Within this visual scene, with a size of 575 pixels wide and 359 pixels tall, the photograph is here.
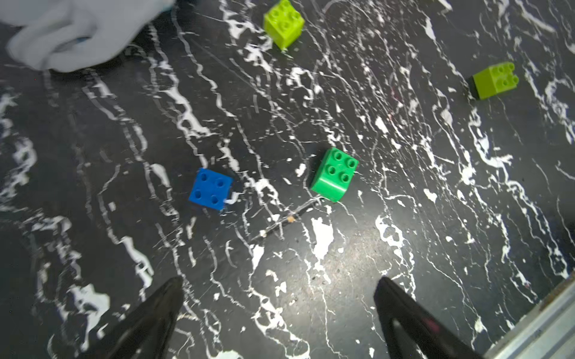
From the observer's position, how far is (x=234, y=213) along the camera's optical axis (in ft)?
0.706

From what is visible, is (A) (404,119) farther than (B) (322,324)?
Yes

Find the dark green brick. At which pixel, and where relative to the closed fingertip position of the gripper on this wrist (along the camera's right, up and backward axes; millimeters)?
(334, 174), offset (55, 53, -112)

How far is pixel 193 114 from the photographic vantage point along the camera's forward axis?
21.7 centimetres

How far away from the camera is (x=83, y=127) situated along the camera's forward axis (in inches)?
7.96

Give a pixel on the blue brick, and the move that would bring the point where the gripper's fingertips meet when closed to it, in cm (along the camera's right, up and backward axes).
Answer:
[211, 189], offset (-6.7, 3.9, -9.9)

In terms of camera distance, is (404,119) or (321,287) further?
(404,119)

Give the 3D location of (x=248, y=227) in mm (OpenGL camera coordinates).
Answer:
(-35, -52, -216)

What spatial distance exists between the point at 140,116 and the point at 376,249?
293 millimetres

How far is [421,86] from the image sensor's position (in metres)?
0.255

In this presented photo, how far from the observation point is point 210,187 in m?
0.194

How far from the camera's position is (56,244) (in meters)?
0.192

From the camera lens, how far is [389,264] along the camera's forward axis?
0.766 feet

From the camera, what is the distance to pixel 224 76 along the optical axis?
224 millimetres

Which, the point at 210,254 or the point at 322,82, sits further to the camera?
the point at 322,82

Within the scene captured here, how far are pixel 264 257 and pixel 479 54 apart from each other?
37.5cm

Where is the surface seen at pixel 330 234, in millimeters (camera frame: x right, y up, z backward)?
(56, -62, -227)

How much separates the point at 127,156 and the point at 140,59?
0.098m

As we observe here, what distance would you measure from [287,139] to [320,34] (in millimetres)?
128
